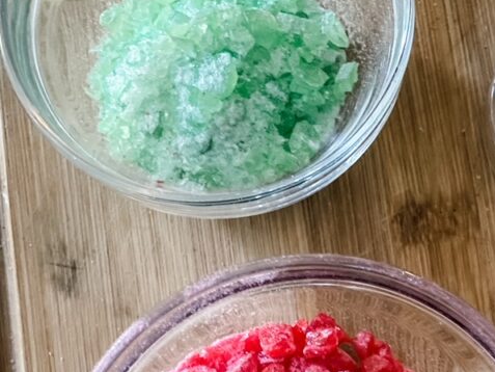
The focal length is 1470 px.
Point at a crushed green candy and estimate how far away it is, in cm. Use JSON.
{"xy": [220, 77], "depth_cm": 41.3}
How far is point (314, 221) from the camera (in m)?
0.450
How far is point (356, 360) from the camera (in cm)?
42.0
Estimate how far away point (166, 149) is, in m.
0.426
